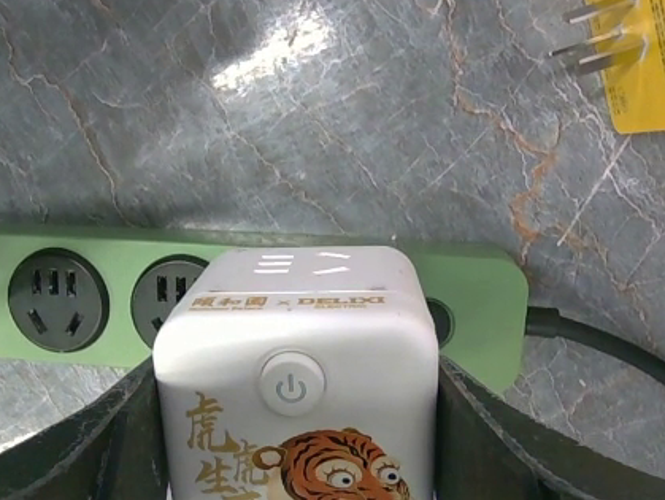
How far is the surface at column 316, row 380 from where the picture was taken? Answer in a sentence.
The surface at column 316, row 380 is at a depth of 4.6 inches.
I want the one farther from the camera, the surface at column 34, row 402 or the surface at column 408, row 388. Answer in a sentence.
Between the surface at column 34, row 402 and the surface at column 408, row 388, the one lying at greater depth is the surface at column 34, row 402.
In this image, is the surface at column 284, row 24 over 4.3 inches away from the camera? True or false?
true
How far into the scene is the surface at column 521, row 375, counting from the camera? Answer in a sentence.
The distance between the camera and the surface at column 521, row 375 comes out to 9.0 inches.
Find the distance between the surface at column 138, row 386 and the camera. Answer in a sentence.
The camera is separated from the surface at column 138, row 386 by 4.7 inches.
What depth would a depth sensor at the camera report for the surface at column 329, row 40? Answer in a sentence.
The z-distance from the camera to the surface at column 329, row 40 is 8.6 inches.
